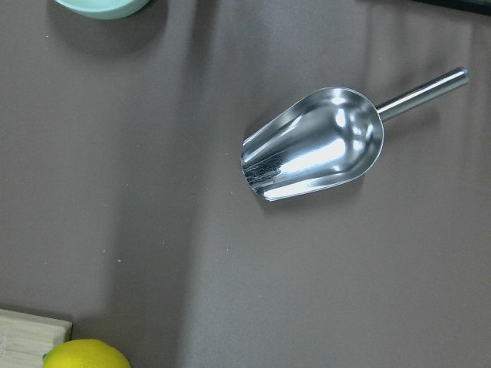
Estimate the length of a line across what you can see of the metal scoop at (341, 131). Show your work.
Real size ≈ 24.0 cm
Endpoints: (247, 179), (465, 70)
Apparent size = √((465 - 247)² + (179 - 70)²) = 244 px
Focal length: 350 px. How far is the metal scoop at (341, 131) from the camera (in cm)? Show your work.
Depth = focal length · real size / apparent size = 350 · 24.0 / 244 = 34.4 cm
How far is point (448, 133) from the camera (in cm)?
39.9
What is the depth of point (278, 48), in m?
0.399
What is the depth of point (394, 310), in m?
0.391
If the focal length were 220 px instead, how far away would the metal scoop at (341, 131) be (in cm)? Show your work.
Depth = focal length · real size / apparent size = 220 · 24.0 / 244 = 21.6 cm
